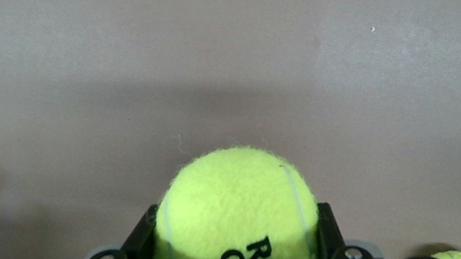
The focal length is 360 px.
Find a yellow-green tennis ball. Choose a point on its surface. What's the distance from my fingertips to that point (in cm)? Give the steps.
Where the fingertips would meet: pixel (239, 218), depth ≈ 16.4 cm
Yellow-green tennis ball: pixel (237, 215), depth ≈ 11.7 cm
Forward = object depth − fingertip depth = 11.7 − 16.4 = -4.7 cm
Right of the fingertips ≈ 0.2 cm
Down from the fingertips ≈ -1.8 cm
Distance = √(forward² + right² + down²) = √((-4.7)² + 0.2² + (-1.8)²) = 5.0 cm
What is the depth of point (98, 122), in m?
0.386
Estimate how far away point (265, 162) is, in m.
0.135
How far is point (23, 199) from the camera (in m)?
0.399
